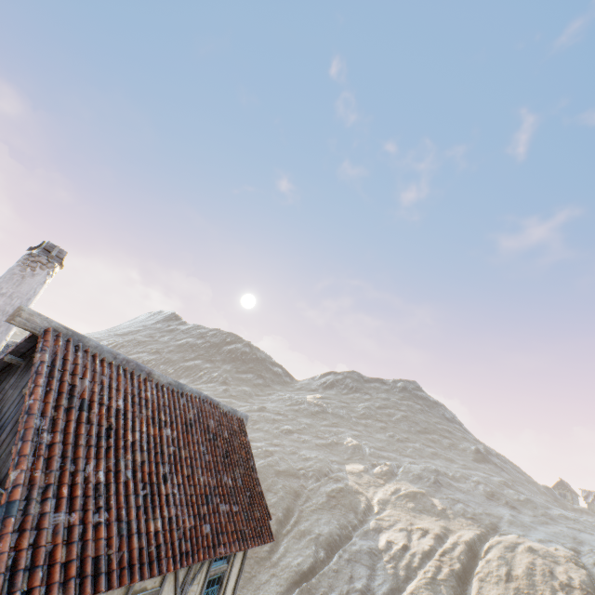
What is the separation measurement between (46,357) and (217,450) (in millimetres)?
5137

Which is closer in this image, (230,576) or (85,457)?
(85,457)

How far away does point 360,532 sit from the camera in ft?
103

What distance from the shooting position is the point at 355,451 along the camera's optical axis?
56.9m

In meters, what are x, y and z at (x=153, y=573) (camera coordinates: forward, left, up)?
(4.68, 2.26, -4.34)

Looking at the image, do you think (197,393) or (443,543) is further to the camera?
(443,543)

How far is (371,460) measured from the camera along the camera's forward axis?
5444 cm

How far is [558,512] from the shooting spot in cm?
4938

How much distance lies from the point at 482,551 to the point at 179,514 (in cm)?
4081

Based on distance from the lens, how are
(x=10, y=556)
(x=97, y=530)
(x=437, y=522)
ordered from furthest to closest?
(x=437, y=522) > (x=97, y=530) > (x=10, y=556)

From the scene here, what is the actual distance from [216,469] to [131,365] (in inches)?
141

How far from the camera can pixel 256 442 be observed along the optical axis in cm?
5156

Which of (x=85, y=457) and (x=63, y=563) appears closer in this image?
(x=63, y=563)

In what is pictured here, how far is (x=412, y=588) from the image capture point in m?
25.1

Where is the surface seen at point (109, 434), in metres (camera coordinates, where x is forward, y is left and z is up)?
(5.38, 3.40, -2.48)

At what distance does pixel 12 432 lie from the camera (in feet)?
14.9

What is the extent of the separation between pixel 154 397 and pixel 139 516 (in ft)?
8.25

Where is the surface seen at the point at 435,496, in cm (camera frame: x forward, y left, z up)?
(4322, -2006, -2897)

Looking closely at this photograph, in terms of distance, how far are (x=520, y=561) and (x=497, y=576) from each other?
380 centimetres

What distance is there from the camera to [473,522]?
37.5 metres

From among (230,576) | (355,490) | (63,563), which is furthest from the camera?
(355,490)

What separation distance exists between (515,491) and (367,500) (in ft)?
120

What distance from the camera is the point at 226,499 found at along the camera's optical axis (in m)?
7.57
